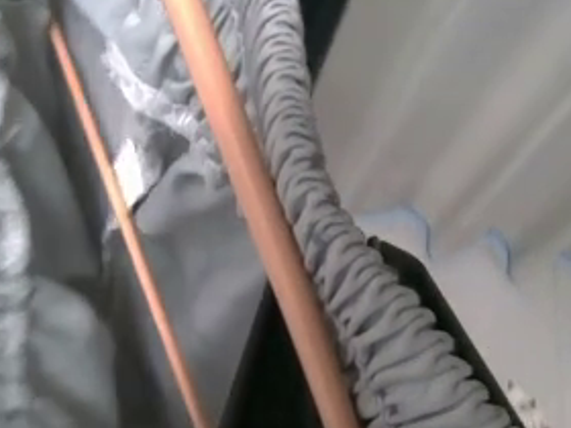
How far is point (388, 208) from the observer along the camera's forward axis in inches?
55.91

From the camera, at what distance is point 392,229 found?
1.420 meters

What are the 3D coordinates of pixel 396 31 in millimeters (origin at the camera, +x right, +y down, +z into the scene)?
(164, -267, 1000)

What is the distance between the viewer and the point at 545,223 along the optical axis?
133.8cm

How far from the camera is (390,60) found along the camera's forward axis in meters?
1.052

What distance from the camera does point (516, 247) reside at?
1.441 meters

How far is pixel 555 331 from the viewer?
1.417m

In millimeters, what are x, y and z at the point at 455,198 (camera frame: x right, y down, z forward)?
(338, -28, 1317)

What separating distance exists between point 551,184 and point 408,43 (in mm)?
425

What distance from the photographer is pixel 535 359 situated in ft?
4.493

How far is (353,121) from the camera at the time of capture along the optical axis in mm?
1196

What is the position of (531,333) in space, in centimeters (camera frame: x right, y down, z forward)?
(52.9, 25.8, 139.7)

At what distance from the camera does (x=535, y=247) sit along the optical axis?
1409mm
